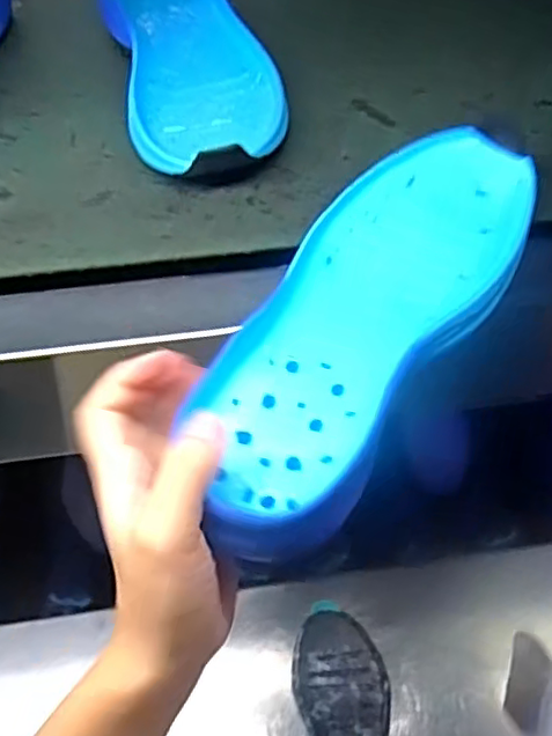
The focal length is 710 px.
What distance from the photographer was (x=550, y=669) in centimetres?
29.2

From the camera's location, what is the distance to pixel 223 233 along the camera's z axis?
40.6 cm

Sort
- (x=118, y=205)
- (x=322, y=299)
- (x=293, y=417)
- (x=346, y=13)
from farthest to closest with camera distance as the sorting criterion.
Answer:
(x=346, y=13)
(x=118, y=205)
(x=322, y=299)
(x=293, y=417)

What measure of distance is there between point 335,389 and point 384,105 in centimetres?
24.2

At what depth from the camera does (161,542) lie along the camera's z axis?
0.247 metres

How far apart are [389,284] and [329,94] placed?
18.4 cm

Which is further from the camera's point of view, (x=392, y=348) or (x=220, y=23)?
(x=220, y=23)

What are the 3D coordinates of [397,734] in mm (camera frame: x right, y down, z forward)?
(111, 335, 615)

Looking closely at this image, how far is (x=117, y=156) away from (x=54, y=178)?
0.039 metres

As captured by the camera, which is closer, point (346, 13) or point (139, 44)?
point (139, 44)

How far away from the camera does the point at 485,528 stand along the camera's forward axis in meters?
0.746

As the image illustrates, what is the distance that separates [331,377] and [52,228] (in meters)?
0.195

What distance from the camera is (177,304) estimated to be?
0.364 m

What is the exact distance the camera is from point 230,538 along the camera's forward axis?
0.880ft

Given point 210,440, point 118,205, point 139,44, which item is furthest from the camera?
point 139,44

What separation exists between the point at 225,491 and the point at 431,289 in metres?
0.144

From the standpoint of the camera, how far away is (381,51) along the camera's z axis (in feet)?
1.670

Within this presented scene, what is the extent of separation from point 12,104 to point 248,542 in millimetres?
345

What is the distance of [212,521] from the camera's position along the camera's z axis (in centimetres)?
26.3

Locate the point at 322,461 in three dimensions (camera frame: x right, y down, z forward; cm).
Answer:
(2.0, 3.9, 29.3)

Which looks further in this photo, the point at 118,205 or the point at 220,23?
the point at 220,23

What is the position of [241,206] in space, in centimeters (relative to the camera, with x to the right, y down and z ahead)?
(-1.9, -9.2, 41.6)

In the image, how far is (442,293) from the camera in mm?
343
